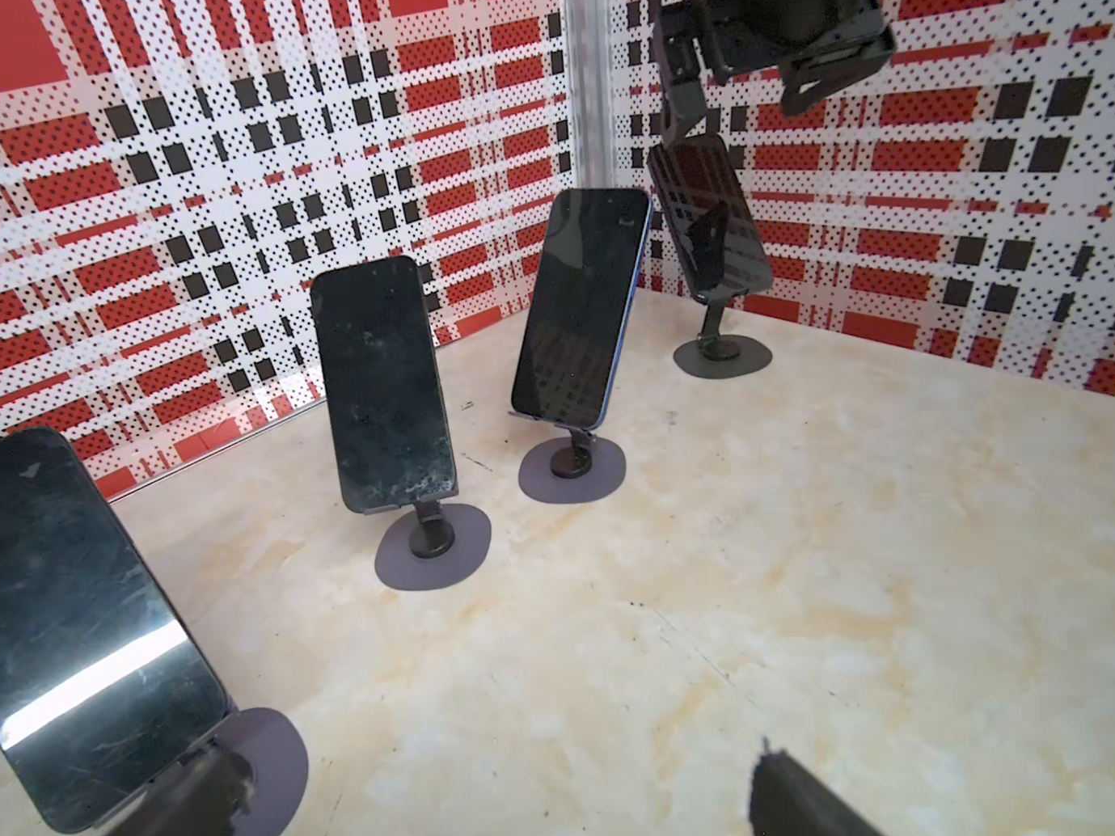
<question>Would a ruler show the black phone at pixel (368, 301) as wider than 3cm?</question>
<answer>Yes</answer>
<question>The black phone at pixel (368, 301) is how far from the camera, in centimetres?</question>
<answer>34.2cm</answer>
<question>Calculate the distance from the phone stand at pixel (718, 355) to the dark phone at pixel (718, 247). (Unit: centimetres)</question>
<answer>8.8cm</answer>
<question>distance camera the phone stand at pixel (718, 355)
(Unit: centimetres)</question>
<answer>50.3cm</answer>
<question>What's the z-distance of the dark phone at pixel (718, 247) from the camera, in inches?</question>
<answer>18.4in</answer>
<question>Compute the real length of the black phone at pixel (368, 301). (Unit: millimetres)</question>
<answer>145mm</answer>
